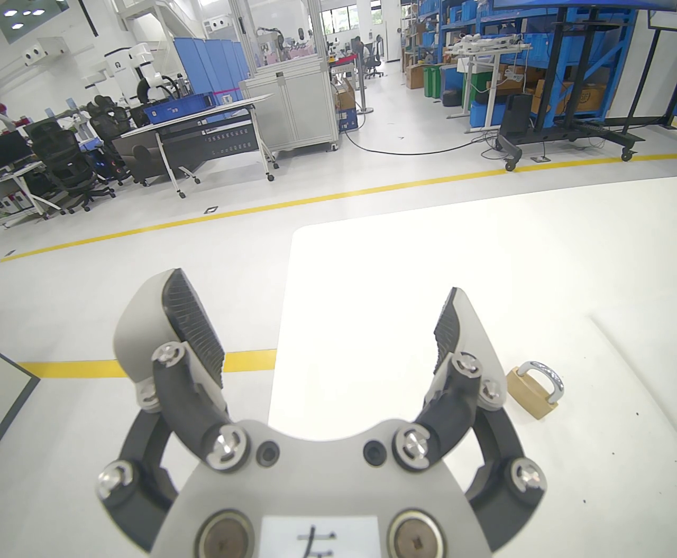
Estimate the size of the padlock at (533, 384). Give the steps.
Physical span ~ 4.7 cm
Edges: (516, 367), (556, 407)
Apparent span = sqrt((556 - 516)**2 + (407 - 367)**2) = 57 px
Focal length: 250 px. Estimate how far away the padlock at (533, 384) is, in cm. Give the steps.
Depth = focal length * physical span / apparent span = 250 * 4.7 / 57 = 20.6 cm
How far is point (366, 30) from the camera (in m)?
5.075
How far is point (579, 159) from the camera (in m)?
1.921
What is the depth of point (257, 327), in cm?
130.3
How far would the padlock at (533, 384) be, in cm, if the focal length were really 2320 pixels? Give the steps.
Depth = focal length * physical span / apparent span = 2320 * 4.7 / 57 = 191.3 cm
